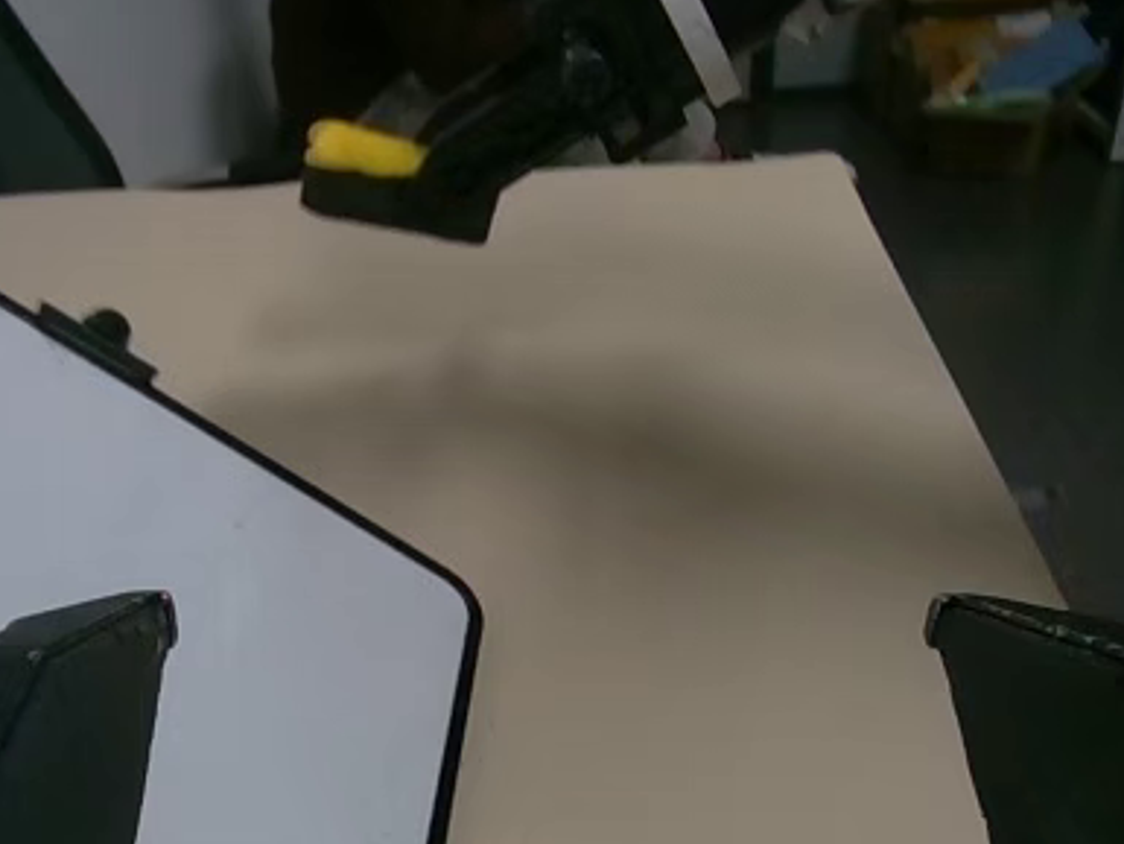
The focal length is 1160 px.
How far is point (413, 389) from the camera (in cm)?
42.7
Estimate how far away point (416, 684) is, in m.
0.281
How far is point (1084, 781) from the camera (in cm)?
8.0
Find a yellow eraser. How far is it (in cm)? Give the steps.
Location: (340, 147)
Endpoints: (312, 142), (424, 159)
Size in the image = √((424 − 312)² + (159 − 142)²) = 113 px
Actual size ≈ 3.8 cm
Depth = focal length × actual size ÷ size in the image = 1160 × 3.8 ÷ 113 = 39.0 cm
